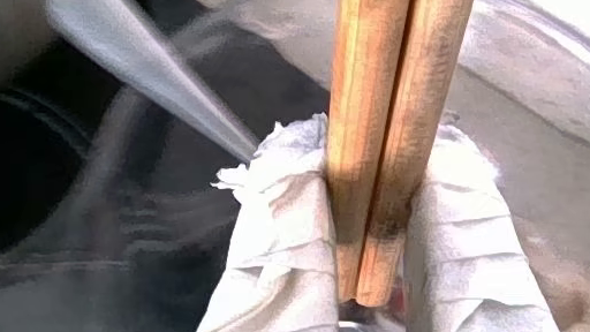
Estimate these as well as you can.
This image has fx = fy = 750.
[request] The point at (535, 82) — depth?
[A] 20.4 centimetres
[B] 12.1 centimetres
[C] 34.4 centimetres
[D] 7.2 centimetres
[reply] C
[request] For this image, determine the depth of the point at (567, 164).
[A] 127.2 centimetres
[B] 65.0 centimetres
[C] 33.2 centimetres
[D] 248.9 centimetres
[reply] C
[request] Is the point at (51, 144) out past 10 centimetres from the camera?
[A] Yes
[B] No
[reply] A
[request] distance from camera to the point at (80, 125)?
[A] 11.4 centimetres
[B] 16.1 centimetres
[C] 22.8 centimetres
[D] 32.3 centimetres
[reply] D
[request] How far is the point at (80, 125) away from the point at (568, 51)?
[A] 21.8 centimetres
[B] 14.1 centimetres
[C] 9.1 centimetres
[D] 33.8 centimetres
[reply] A
